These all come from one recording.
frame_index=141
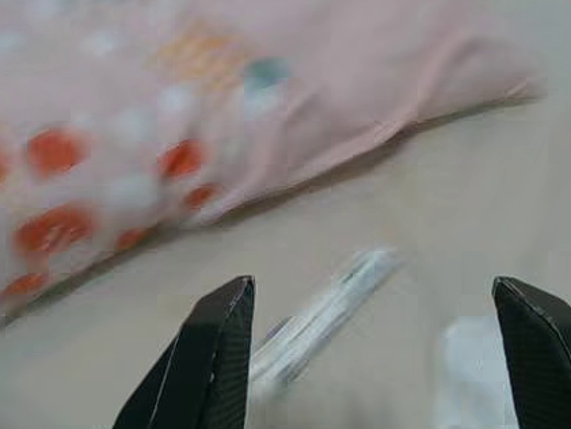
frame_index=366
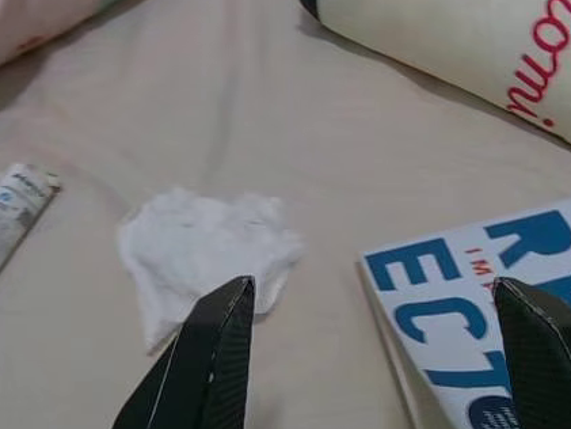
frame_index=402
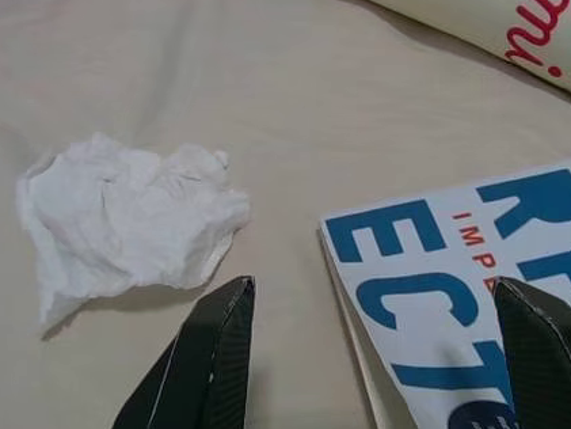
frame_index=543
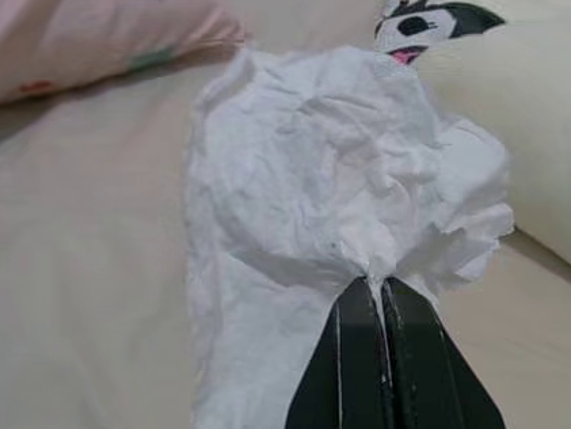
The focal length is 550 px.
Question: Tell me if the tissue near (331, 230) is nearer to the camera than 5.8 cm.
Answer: no

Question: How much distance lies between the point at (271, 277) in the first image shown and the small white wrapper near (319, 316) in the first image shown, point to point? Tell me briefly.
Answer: Just about 4.8 cm.

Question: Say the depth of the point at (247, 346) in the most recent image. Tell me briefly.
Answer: 12.3 cm from the camera.

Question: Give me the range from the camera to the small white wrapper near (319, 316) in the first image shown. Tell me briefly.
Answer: Roughly 39.2 cm from the viewpoint.

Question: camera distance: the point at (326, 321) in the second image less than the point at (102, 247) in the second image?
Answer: yes

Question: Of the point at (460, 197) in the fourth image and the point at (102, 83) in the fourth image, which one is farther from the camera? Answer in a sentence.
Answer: The point at (102, 83) in the fourth image is more distant.

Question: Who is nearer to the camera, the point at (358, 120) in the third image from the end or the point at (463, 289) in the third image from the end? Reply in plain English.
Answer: the point at (463, 289) in the third image from the end

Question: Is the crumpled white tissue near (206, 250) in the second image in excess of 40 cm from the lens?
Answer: no

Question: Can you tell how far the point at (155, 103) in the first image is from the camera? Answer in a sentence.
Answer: It's about 35.7 cm away.

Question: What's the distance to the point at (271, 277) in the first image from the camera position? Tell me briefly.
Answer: Depth: 41.3 cm.

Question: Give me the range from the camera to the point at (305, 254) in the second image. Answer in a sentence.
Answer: That's 29.0 cm.

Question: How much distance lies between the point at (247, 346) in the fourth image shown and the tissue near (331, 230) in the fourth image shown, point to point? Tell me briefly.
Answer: Roughly 3.2 cm.

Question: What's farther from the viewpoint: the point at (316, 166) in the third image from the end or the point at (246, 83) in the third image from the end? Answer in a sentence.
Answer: The point at (246, 83) in the third image from the end is the farther one.

